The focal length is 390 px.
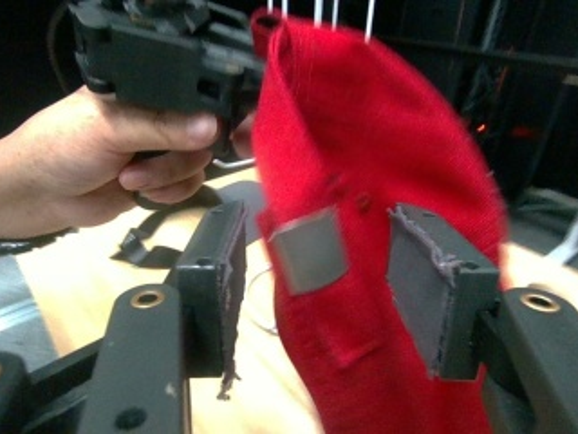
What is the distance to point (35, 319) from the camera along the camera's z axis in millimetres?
1265

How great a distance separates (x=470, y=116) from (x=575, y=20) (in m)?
0.63

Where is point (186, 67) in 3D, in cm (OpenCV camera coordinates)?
(-3.9, -5.8, 15.0)

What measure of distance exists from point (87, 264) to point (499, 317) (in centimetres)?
55.3

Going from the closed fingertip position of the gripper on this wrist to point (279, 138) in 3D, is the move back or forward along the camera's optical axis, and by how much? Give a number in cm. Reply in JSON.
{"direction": "forward", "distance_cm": 2.1}

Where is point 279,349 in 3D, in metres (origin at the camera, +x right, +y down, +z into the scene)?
(-0.011, 0.142, 0.420)

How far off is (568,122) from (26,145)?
2.33m

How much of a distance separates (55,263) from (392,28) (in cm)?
160.5

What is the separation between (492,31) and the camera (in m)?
1.90

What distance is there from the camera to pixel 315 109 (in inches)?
5.78

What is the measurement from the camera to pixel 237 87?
0.504ft

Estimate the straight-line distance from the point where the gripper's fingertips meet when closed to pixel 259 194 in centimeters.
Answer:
57.7

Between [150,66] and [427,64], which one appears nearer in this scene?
[150,66]

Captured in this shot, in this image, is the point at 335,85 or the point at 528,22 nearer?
the point at 335,85

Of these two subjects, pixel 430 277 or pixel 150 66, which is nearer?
pixel 430 277

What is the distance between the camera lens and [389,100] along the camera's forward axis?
14.6 cm

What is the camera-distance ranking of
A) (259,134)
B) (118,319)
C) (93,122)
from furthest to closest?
(93,122)
(259,134)
(118,319)

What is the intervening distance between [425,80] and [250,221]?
1322 mm

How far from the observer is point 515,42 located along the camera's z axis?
1897mm

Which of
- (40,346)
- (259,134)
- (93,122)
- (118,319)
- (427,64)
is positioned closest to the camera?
(118,319)

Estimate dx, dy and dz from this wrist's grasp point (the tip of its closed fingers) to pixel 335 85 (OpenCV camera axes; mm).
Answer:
(11, -55, 32)

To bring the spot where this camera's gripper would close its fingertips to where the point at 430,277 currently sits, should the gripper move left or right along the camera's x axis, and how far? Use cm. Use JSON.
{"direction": "right", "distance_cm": 2.3}

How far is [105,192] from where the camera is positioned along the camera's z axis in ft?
0.71

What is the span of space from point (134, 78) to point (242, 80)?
44 mm

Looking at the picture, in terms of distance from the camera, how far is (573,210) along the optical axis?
1967mm

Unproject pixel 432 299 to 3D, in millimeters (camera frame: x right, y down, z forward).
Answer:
(29, 17, 80)

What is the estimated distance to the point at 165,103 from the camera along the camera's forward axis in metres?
0.16
